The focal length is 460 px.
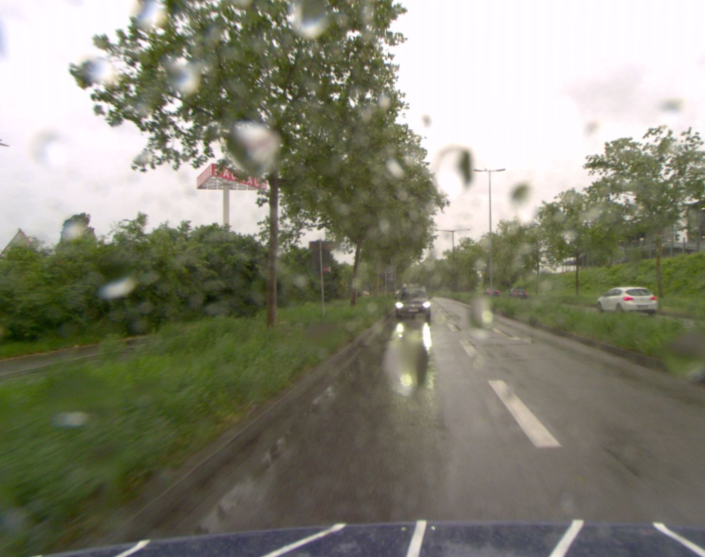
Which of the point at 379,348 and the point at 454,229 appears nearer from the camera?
the point at 379,348

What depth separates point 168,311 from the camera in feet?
55.9

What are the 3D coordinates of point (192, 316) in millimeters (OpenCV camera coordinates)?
(-7523, 1908, 24113)

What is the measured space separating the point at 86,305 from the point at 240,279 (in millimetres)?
10874

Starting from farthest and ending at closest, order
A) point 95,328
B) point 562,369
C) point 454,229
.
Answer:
point 454,229, point 95,328, point 562,369

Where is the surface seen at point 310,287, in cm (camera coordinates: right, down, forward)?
(-313, 83, 4017)

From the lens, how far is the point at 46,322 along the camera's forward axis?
14036 millimetres

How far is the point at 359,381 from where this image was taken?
853 cm

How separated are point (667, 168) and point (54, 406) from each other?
3207cm

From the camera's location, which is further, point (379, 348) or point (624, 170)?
point (624, 170)

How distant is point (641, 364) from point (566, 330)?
5021 mm

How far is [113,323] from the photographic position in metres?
17.0

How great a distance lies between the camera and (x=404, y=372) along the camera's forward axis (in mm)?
9196

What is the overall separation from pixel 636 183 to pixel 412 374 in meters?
22.5

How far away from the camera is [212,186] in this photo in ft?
263

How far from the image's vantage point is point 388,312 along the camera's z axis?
2626cm

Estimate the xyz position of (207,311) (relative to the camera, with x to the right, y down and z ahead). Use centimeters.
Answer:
(-720, 172, 2535)

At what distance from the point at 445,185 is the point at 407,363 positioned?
18.6m

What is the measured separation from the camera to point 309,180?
12.8 metres

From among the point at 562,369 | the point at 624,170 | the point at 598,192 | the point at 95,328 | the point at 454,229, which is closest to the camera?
the point at 562,369

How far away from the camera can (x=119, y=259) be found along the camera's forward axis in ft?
54.2

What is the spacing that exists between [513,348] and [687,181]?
20.9 meters

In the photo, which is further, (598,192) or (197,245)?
(598,192)
